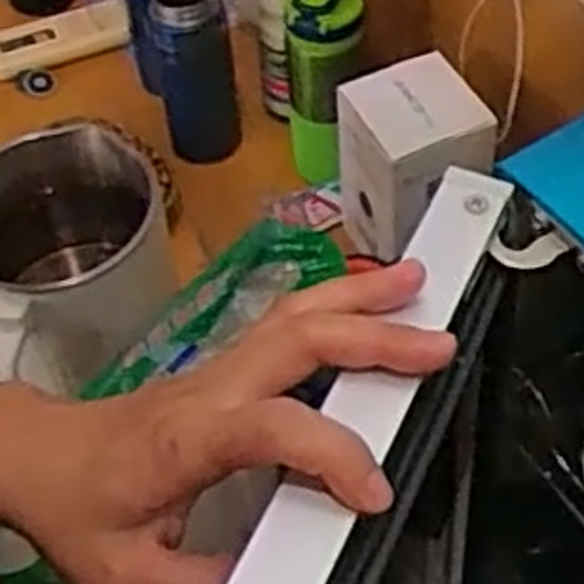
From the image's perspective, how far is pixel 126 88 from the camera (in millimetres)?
1145

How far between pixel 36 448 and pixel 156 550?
0.183 feet

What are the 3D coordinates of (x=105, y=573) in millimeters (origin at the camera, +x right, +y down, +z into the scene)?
(-58, 88, 382)

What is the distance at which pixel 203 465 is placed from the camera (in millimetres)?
368

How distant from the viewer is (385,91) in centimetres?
89.1

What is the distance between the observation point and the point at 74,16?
3.826ft

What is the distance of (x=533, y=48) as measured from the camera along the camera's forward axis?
85.9 centimetres

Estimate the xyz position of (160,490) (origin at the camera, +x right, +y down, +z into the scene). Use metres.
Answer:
(-0.041, 0.061, 0.375)

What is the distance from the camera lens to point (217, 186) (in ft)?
3.505

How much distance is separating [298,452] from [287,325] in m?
0.052

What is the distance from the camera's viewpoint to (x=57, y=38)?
1.153m

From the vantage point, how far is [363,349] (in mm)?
380

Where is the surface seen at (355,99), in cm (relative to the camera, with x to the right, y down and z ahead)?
(5.0, -15.4, 89.4)

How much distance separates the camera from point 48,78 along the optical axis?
1.138m
